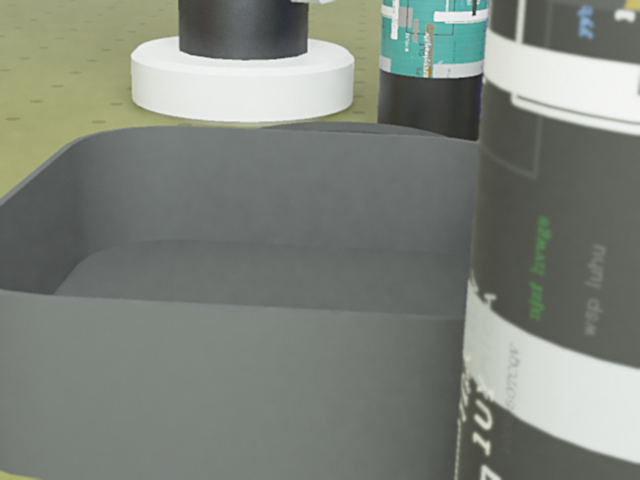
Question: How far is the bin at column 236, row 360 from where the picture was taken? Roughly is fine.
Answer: 0.28m

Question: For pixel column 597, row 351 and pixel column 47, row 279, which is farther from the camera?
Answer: pixel column 47, row 279

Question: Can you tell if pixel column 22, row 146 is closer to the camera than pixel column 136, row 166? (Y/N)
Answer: N

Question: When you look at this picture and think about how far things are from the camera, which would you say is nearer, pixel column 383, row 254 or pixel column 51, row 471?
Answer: pixel column 51, row 471

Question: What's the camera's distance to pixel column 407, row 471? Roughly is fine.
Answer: 0.29m

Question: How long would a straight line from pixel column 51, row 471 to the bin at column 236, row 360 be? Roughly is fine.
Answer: 0.06m

